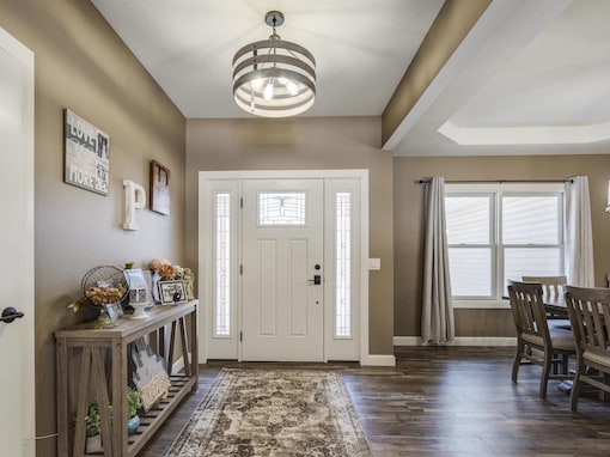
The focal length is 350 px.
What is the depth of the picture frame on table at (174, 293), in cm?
292.8
